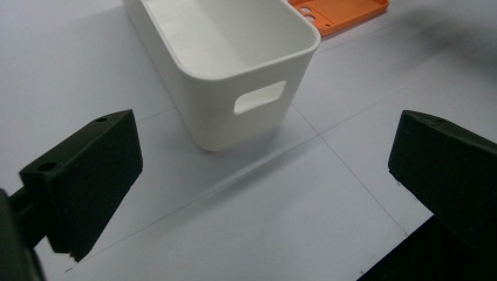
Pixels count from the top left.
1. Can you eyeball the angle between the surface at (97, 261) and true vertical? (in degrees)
90°
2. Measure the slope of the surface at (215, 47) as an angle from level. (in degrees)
2°
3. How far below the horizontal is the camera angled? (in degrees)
57°
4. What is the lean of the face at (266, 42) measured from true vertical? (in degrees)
1°
